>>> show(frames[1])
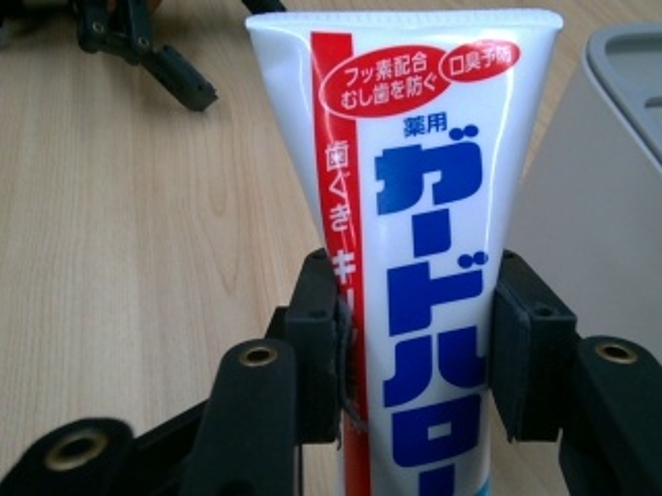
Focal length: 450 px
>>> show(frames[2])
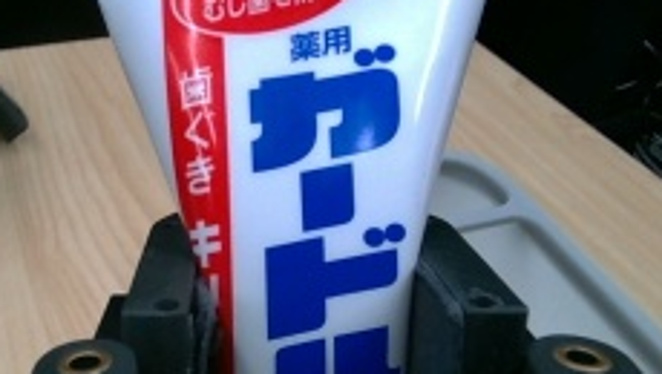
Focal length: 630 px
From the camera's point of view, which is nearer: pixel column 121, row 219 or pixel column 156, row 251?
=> pixel column 156, row 251
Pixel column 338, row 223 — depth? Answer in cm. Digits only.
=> 7.9
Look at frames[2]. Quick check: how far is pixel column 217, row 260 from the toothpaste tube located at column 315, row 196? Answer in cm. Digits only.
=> 1.5
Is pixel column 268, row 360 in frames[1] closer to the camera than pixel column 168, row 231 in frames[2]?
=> Yes
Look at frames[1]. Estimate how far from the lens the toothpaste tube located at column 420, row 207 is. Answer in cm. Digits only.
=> 7.5
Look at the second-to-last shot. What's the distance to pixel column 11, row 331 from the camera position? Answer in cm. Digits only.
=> 21.5
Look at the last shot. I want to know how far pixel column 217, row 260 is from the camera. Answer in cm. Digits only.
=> 7.8
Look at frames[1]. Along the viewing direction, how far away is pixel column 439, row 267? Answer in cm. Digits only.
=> 7.8
